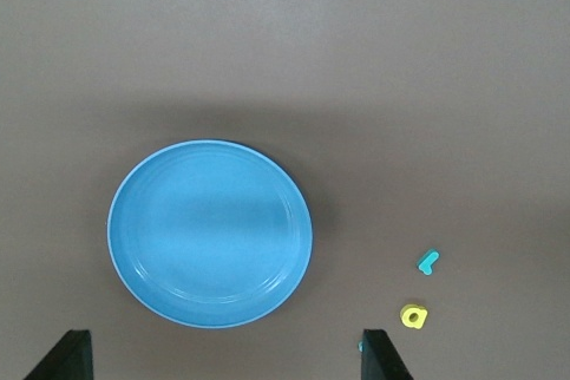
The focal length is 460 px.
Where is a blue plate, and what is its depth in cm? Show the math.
Pixel: (210, 223)
Opposite edges: (107, 234), (312, 234)
Span in the image = 312 − 107 = 205 px
Actual span ≈ 19.8 cm
Distance = focal length × actual span ÷ span in the image = 460 × 19.8 ÷ 205 = 44.4 cm
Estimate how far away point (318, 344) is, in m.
0.51
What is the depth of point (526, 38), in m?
0.42
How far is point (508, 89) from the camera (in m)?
0.43
